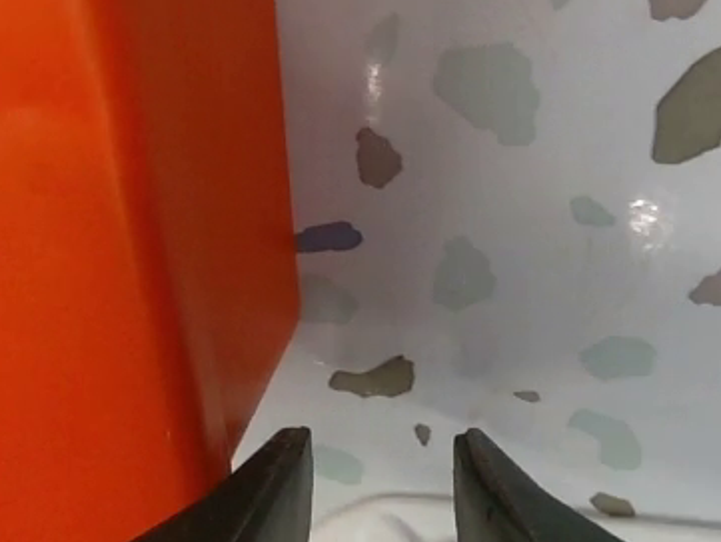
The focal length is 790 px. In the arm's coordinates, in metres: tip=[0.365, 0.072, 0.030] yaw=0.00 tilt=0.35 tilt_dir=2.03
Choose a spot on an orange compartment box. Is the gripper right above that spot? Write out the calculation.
Orange compartment box: pixel (16, 301)
Where the gripper would land: (395, 379)
Offset right in the image: about -0.041 m
Offset up in the image: about 0.046 m
Image right, in the arm's axes = (cos(yaw), sin(yaw)) = (cos(0.00), sin(0.00)) = (1.000, 0.000)
Image up, in the arm's axes = (-sin(yaw), cos(yaw)) = (0.000, 1.000)
Move = offset right * image right + offset up * image up = -0.041 * (1.000, 0.000) + 0.046 * (0.000, 1.000) = (-0.041, 0.046) m
Target = tip + move = (0.365, 0.072) + (-0.041, 0.046) = (0.324, 0.118) m
Length of the move = sqrt((-0.041)^2 + 0.046^2) = 0.062 m
Lined up (within 0.02 m)? 0.062 >= 0.02, so no
